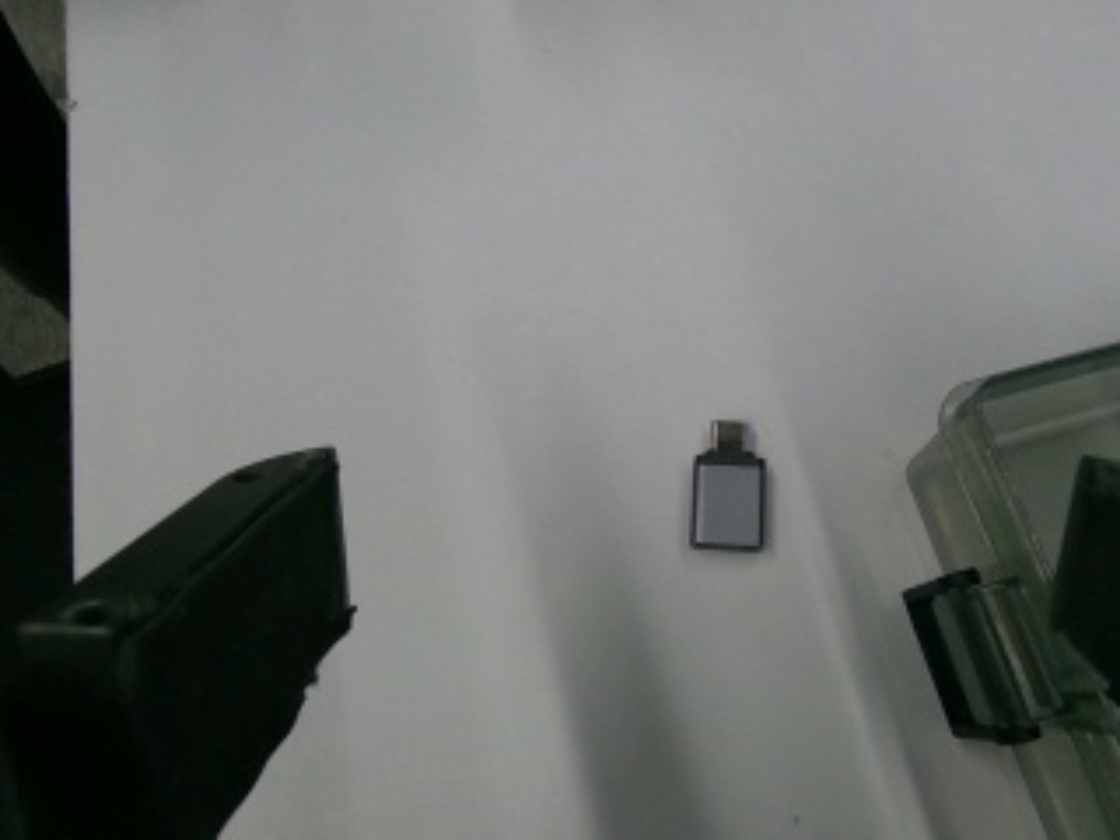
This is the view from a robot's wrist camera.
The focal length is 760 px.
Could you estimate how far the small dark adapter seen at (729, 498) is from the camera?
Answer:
151 mm
